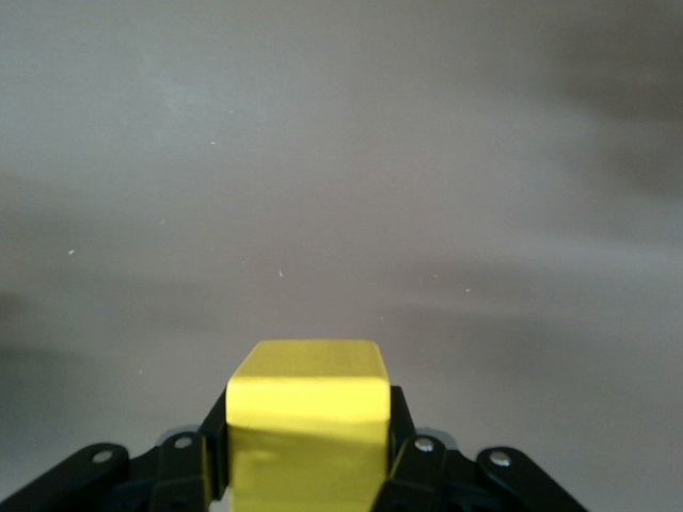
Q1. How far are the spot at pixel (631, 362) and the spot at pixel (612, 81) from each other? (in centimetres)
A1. 27.9 cm

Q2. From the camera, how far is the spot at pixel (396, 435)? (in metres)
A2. 0.123 m

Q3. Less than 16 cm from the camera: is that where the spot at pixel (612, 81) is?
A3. no

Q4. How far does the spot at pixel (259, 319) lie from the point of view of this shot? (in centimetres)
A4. 43.1 cm

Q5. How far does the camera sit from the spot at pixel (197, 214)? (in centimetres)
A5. 41.2 cm

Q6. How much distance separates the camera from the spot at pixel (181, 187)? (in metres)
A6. 0.407 m

